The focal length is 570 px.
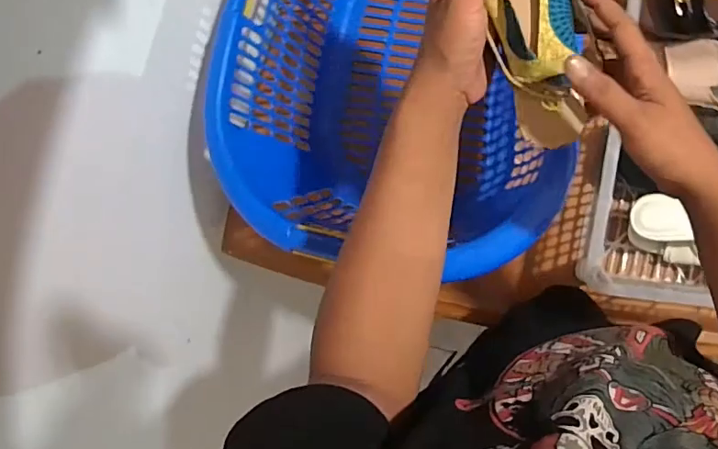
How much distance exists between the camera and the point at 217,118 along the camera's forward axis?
60.5 centimetres

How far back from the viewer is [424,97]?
390 millimetres

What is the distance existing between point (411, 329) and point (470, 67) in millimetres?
200

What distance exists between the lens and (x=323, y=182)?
2.514 feet

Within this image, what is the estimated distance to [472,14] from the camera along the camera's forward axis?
1.209 ft

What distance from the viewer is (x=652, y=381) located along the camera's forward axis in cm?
36.1

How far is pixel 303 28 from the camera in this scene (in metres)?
0.738

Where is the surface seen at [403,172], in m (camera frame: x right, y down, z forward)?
(0.032, -0.037, 0.402)

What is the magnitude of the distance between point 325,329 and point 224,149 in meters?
0.258

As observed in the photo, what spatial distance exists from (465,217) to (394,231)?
1.251 ft

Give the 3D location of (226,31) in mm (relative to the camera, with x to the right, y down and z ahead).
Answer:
(-158, -206, 606)

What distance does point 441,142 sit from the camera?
40.2 centimetres

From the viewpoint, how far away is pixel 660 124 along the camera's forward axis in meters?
0.323

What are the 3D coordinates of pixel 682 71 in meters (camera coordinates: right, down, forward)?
(0.405, -0.185, 0.610)

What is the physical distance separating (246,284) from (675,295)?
28.16 inches

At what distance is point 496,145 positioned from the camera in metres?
0.733
